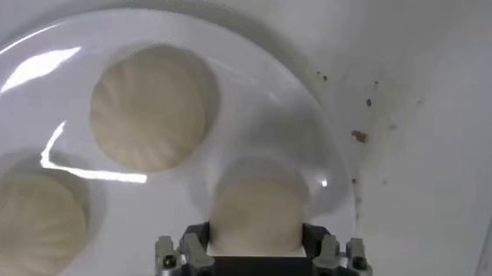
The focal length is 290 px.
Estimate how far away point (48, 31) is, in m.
0.19
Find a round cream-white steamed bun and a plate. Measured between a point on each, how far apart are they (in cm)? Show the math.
Round cream-white steamed bun: at (21, 217), depth ≈ 19.5 cm
Plate: at (24, 133), depth ≈ 20.5 cm
Difference across the image ≈ 5.9 cm
Depth difference = 20.5 - 19.5 = 1.0 cm
Straight-line distance = √(difference across the image² + depth difference²) = √(5.9² + 1.0²) = 6.0 cm
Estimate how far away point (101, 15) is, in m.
0.19
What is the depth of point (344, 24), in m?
0.23
